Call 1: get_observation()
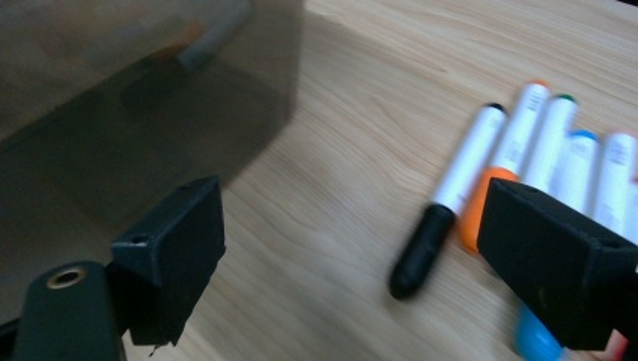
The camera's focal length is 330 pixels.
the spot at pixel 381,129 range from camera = 19.9 cm
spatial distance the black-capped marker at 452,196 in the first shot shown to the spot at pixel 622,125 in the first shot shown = 14.3 cm
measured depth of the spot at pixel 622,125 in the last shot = 20.5 cm
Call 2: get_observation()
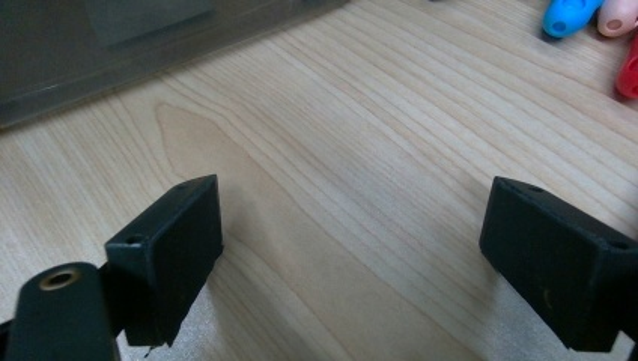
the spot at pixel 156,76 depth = 13.5 cm
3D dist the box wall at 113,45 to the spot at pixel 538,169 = 16.9 cm
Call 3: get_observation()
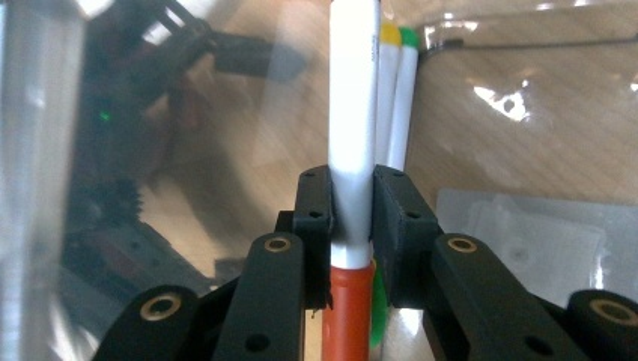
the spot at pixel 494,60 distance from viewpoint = 13.5 cm
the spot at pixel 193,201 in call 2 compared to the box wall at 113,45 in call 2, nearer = The spot at pixel 193,201 in call 2
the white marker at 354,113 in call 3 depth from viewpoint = 9.6 cm
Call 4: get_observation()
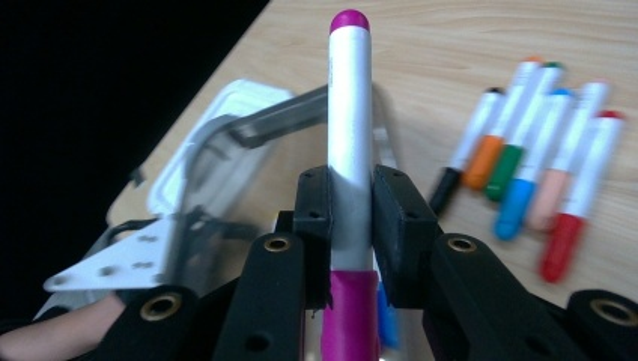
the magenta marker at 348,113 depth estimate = 10.4 cm
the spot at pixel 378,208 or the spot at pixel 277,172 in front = The spot at pixel 378,208
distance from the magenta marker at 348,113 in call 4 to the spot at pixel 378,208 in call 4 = 3.2 cm
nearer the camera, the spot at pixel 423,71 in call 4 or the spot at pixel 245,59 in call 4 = The spot at pixel 423,71 in call 4
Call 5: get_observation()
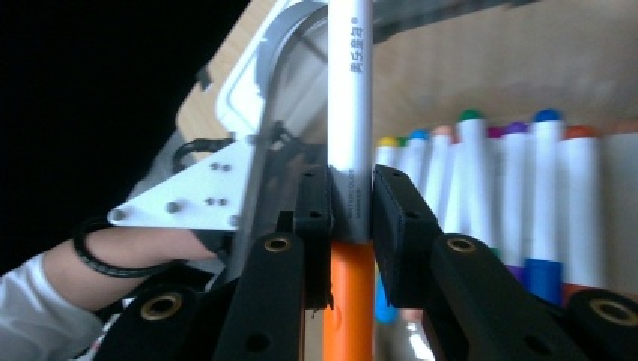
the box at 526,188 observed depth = 19.1 cm
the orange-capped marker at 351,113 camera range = 10.1 cm
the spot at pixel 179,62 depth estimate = 65.7 cm
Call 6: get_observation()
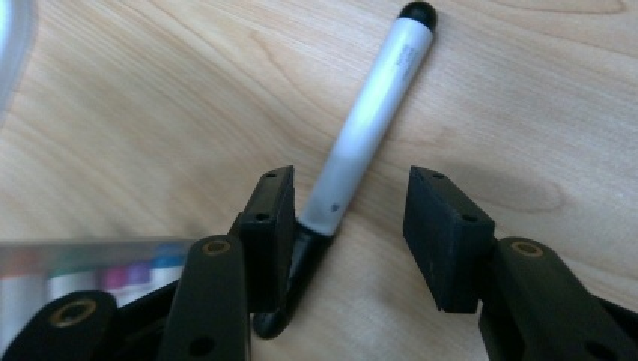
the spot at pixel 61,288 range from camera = 14.0 cm
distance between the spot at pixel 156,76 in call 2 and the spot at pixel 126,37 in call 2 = 2.1 cm
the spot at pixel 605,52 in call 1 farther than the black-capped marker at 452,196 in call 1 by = 9.3 cm
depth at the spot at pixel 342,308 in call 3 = 9.9 cm
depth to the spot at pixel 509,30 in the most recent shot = 11.5 cm
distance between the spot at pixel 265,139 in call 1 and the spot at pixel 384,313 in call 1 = 10.8 cm
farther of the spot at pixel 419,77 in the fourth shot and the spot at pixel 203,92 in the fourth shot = The spot at pixel 203,92 in the fourth shot
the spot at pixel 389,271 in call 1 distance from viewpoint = 15.0 cm
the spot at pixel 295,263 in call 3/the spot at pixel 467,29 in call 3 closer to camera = The spot at pixel 295,263 in call 3
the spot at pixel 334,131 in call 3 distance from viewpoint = 10.0 cm
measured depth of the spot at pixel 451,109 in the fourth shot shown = 31.8 cm
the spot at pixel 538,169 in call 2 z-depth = 11.3 cm
